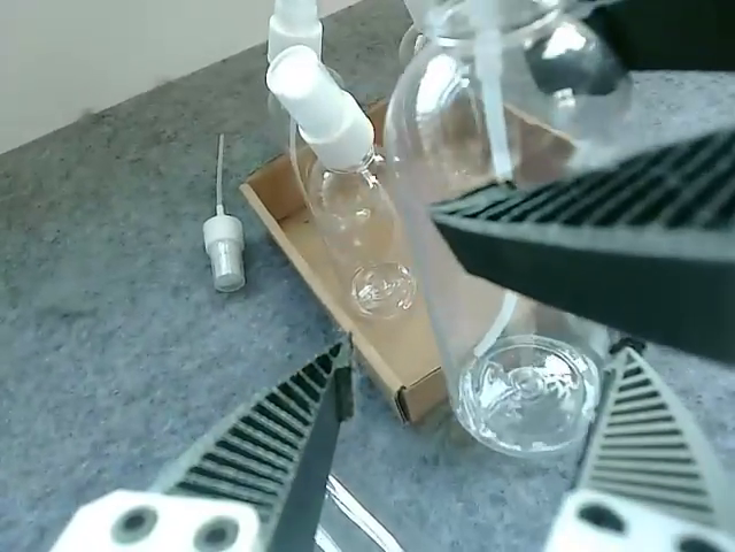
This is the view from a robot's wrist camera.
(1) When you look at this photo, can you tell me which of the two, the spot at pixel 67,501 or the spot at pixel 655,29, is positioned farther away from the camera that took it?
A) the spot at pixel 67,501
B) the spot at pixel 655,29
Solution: A
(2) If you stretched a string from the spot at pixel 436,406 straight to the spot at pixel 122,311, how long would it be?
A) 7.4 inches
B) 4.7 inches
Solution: A
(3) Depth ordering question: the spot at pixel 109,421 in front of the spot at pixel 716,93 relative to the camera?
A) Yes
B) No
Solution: A
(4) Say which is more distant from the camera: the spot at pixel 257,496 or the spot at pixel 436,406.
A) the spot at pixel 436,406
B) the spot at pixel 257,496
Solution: A
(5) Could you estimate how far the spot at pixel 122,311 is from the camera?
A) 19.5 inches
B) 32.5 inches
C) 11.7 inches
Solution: C
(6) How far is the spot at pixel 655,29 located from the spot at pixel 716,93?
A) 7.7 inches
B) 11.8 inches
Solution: B
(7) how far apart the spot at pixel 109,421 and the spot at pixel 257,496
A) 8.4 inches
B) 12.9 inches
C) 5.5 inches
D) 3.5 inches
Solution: A
